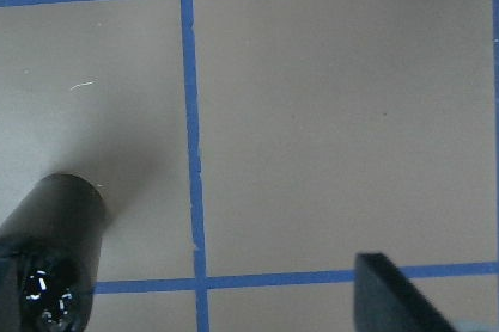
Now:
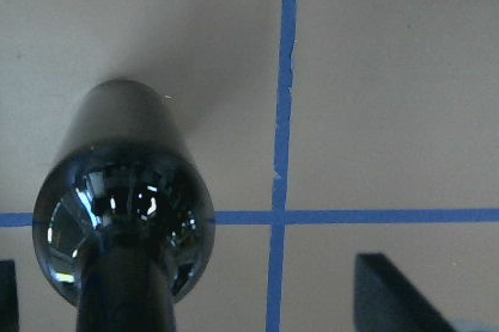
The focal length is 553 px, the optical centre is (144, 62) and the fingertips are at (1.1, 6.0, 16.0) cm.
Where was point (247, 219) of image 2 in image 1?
[173, 286]
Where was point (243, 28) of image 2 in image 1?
[156, 126]
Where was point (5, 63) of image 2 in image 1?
out of view
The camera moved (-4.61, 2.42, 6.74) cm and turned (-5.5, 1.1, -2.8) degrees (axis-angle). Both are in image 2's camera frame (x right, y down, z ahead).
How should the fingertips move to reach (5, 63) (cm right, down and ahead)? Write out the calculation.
In image 1: out of view, so can't triangulate
Estimated depth ≈ 35.8 cm
Right of the camera = (x − centre x) × depth / focal length = (5 − 144) × 35.8 / 553 = -9.0 cm
Down from the camera = (y − centre y) × depth / focal length = (63 − 62) × 35.8 / 553 = 0.1 cm
Offset = (right, down, depth) − fingertips = (-9.0, 0.1, 35.8) − (1.1, 6.0, 16.0) = (-10.1, -5.9, 19.8) cm
Would the fingertips close on that exact spot? no
